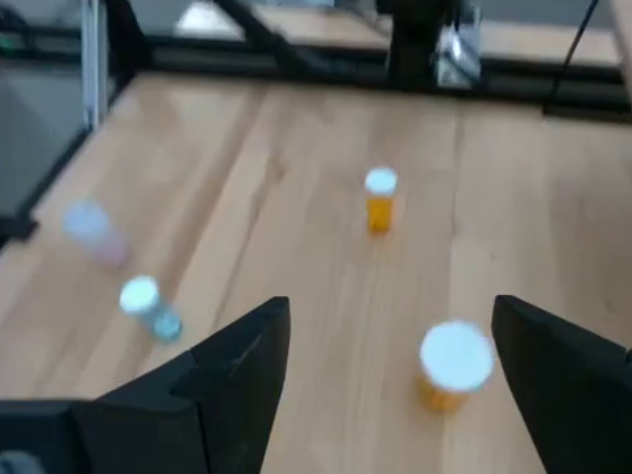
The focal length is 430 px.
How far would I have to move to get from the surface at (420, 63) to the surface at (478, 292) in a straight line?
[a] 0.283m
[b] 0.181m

[a]

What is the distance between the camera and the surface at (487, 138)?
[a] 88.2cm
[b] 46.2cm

[b]

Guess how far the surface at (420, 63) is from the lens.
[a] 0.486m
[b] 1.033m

[a]

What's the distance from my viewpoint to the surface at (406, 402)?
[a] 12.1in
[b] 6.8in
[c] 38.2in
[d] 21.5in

[a]

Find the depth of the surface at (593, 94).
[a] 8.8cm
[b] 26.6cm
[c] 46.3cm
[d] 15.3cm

[c]

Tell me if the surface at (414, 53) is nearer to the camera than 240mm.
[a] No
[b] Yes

[a]

